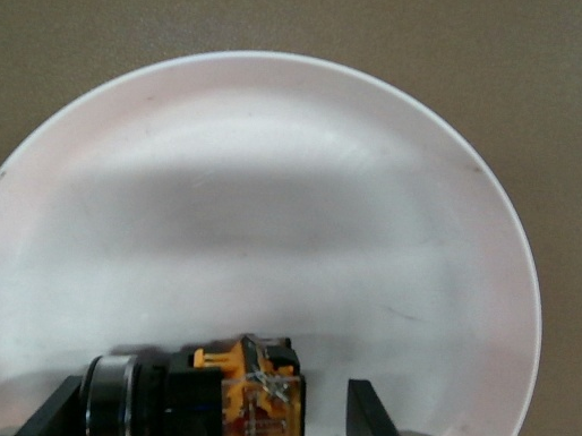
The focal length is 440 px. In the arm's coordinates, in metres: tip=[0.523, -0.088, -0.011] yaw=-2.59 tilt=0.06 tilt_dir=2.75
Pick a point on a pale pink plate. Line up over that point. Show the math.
Pale pink plate: at (227, 205)
Going straight down, the gripper lands at: (222, 390)
Gap right in the picture ≈ 0.003 m
Gap up in the picture ≈ 0.070 m
Picture right, in the arm's axes = (cos(yaw), sin(yaw)) = (cos(-2.59), sin(-2.59)) = (-0.852, -0.524)
Picture up, in the arm's axes = (-sin(yaw), cos(yaw)) = (0.524, -0.852)
Move = gap right × picture right + gap up × picture up = 0.003 × (-0.852, -0.524) + 0.070 × (0.524, -0.852) = (0.034, -0.061) m
New position = tip + move = (0.523, -0.088) + (0.034, -0.061) = (0.557, -0.149) m
Distance to move = √(0.034² + (-0.061)²) = 0.070 m
Lined up already (within 0.02 m)? 0.070 ≥ 0.02, so no
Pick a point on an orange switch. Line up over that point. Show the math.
Orange switch: at (227, 415)
Going straight down, the gripper lands at: (222, 390)
Gap right in the picture ≈ 0.002 m
Gap up in the picture ≈ 0.011 m, ignoring height (the point only appears below the landing spot because of the viewpoint)
Picture right, in the arm's axes = (cos(yaw), sin(yaw)) = (cos(-2.59), sin(-2.59)) = (-0.852, -0.524)
Picture up, in the arm's axes = (-sin(yaw), cos(yaw)) = (0.524, -0.852)
Move = gap right × picture right + gap up × picture up = 0.002 × (-0.852, -0.524) + 0.011 × (0.524, -0.852) = (0.004, -0.010) m
New position = tip + move = (0.523, -0.088) + (0.004, -0.010) = (0.527, -0.098) m
Distance to move = √(0.004² + (-0.010)²) = 0.011 m
Lined up already (within 0.02 m)? 0.011 < 0.02, so yes
